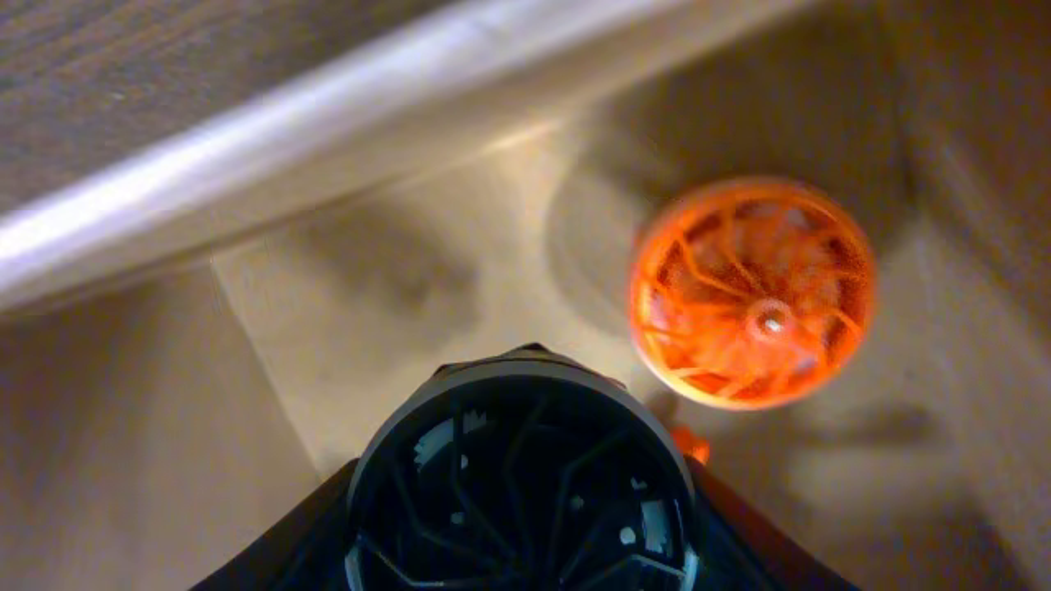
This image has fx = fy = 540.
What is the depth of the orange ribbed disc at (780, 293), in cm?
11.2
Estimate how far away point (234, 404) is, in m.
0.17
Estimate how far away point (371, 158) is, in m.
0.14
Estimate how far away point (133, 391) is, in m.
0.17
